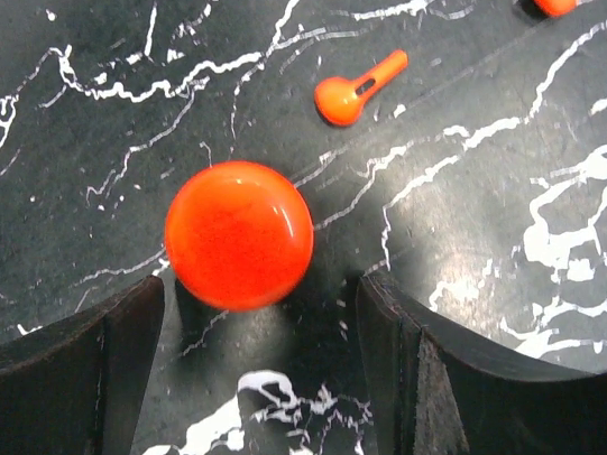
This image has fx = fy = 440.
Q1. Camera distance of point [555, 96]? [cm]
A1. About 14.6 cm from the camera.

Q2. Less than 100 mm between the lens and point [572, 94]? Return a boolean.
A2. false

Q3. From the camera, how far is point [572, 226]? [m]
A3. It's about 0.147 m away.

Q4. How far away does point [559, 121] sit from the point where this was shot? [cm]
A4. It's 14.6 cm away.

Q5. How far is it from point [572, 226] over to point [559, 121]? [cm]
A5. Around 3.5 cm.

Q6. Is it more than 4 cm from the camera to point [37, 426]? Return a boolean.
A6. true

